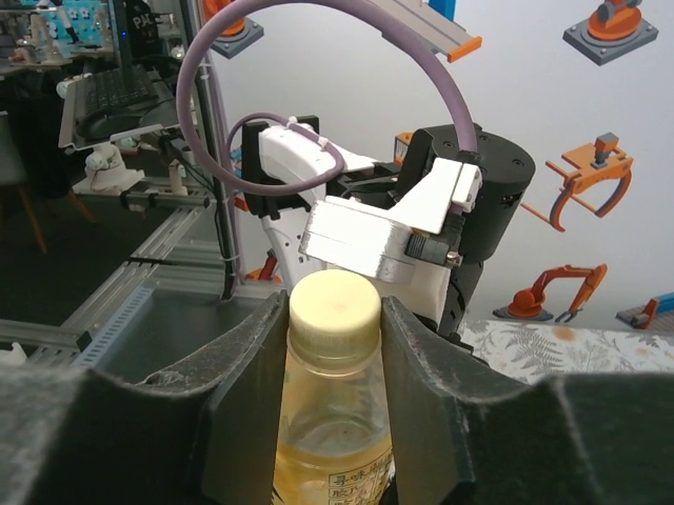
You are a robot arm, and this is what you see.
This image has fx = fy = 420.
- Can you tell me whether the pale yellow cap seen at (335, 305) or pixel (3, 211) is closer to the camera?
- the pale yellow cap seen at (335, 305)
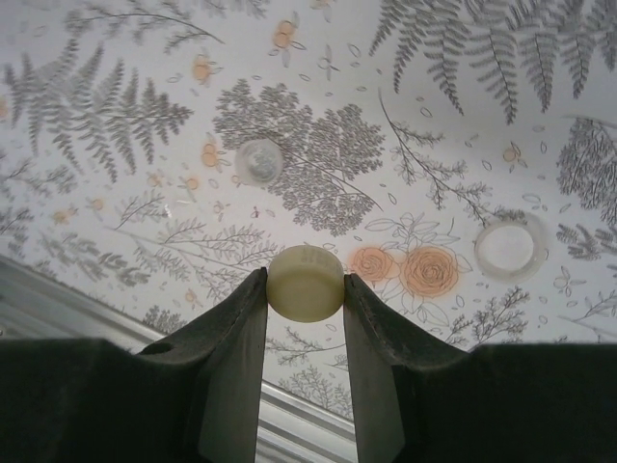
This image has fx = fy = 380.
- Can you tell me whether the whitish round cap seen at (511, 247) or the pale yellowish round plastic cap seen at (305, 282) is closer to the camera?
- the pale yellowish round plastic cap
